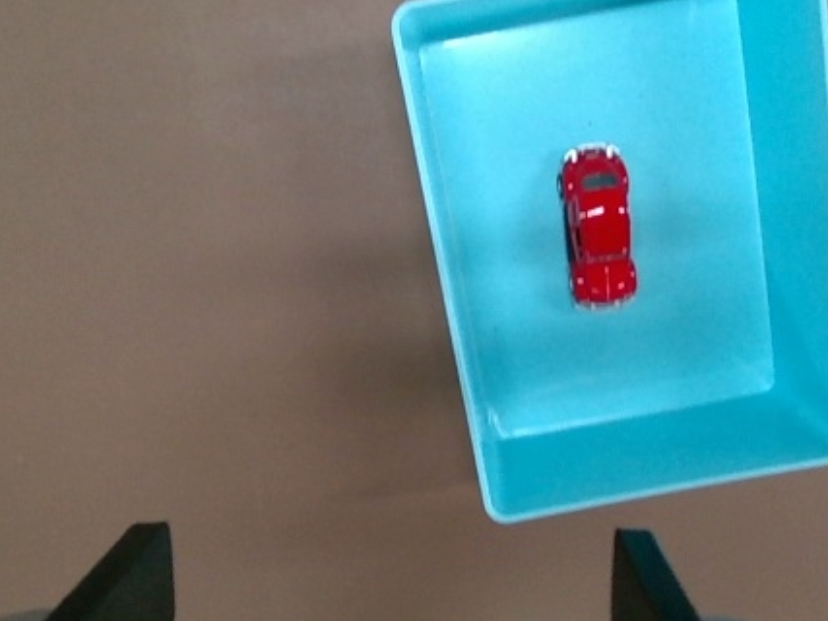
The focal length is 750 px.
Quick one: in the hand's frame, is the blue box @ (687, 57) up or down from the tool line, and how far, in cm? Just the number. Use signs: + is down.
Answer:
-16.6
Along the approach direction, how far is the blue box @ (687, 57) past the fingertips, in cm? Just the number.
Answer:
36.6
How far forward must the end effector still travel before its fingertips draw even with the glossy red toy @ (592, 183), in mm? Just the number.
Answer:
346
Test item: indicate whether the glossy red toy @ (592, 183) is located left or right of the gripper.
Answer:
right
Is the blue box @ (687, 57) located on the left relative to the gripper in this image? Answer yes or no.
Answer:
No
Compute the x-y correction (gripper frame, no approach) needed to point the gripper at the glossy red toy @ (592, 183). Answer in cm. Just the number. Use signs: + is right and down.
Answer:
(10.9, -8.1)
